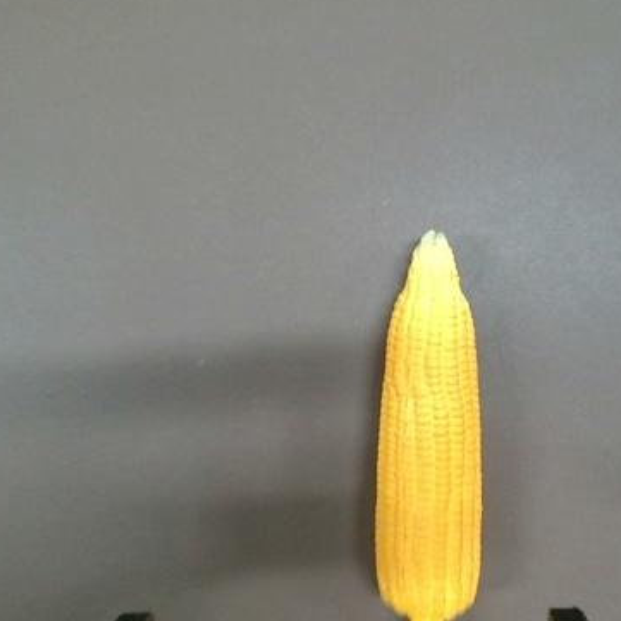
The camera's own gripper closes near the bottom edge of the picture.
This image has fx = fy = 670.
(1) Should the hand be moved left or right to match up with the corn?
Solution: Right
(2) Approach-axis distance from fingertips to the corn, please.
Solution: Around 12.8 centimetres
